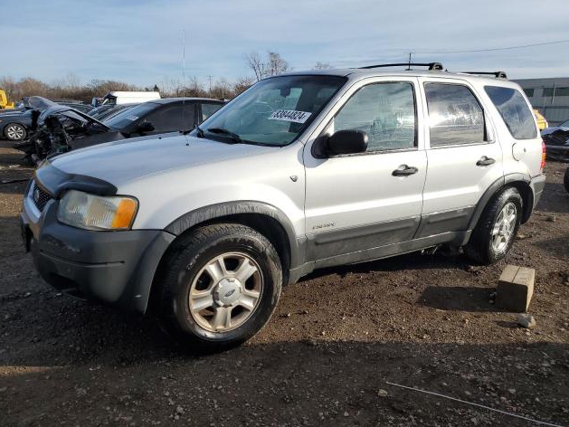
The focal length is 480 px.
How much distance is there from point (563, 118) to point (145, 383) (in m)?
41.5

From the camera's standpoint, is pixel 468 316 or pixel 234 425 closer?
pixel 234 425

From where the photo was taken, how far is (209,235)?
2.99m

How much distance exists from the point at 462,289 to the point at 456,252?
452 mm

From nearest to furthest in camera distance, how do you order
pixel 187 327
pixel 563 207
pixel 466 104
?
pixel 187 327 → pixel 466 104 → pixel 563 207

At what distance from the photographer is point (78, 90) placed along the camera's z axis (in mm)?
64235

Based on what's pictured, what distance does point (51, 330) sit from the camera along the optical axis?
3.46 metres

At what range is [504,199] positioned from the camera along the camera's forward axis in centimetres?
476

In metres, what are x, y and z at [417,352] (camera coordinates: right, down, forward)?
(0.92, 0.96, 3.31)

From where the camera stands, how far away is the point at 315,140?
3.44 meters

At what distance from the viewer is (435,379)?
297 centimetres

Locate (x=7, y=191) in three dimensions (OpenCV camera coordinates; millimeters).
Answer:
(-4670, -374, 8122)

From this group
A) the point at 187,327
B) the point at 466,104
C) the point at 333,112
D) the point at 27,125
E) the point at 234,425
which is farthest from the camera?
the point at 27,125

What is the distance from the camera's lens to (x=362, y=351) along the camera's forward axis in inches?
130

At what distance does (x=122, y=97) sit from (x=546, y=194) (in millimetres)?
19312

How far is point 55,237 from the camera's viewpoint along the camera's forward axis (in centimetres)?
284

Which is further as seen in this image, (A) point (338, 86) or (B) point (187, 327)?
(A) point (338, 86)

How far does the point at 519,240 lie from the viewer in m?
6.10

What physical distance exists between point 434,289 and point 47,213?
3275 millimetres

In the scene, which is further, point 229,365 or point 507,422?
point 229,365

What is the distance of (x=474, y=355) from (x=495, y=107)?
2596mm

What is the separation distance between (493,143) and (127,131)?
537 cm

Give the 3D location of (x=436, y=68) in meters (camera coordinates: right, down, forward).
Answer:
(1.47, -1.41, 4.65)
